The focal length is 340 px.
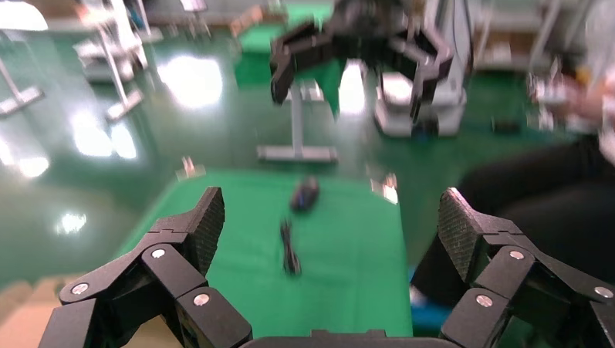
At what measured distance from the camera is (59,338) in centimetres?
7.4

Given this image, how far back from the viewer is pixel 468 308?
8.1cm

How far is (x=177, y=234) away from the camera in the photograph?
0.383 feet

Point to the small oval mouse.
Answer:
[305, 194]

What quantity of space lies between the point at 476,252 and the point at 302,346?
8.1 cm

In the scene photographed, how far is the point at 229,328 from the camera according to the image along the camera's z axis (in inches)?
3.01

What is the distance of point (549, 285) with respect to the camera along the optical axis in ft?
0.323

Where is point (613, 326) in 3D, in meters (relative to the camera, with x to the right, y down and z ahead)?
(0.073, 0.036, 0.078)

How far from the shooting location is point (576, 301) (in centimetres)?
9.1

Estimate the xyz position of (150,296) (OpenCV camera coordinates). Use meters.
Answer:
(-0.047, 0.037, 0.101)

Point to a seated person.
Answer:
[570, 177]

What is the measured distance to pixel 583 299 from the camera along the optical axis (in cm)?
8.9

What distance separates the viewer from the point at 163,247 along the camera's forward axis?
0.108m

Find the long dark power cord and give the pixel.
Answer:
(289, 250)
